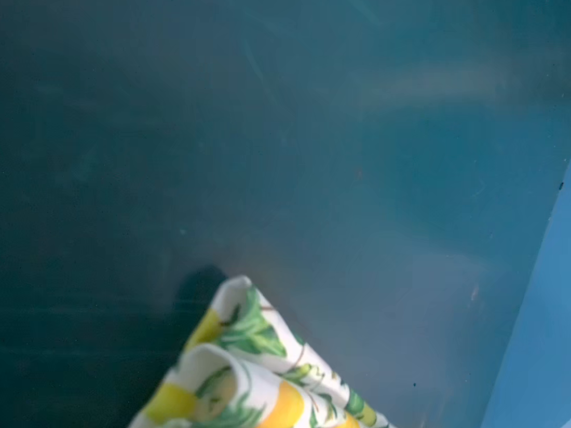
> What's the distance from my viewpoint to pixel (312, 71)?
Approximately 9.8 cm
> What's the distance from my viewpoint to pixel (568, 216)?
Approximately 49.7 cm
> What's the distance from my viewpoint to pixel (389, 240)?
Approximately 15.2 cm
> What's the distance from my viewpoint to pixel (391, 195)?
Approximately 14.5 cm
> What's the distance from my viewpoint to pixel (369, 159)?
Approximately 12.8 cm
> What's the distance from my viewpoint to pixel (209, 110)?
Approximately 7.7 cm
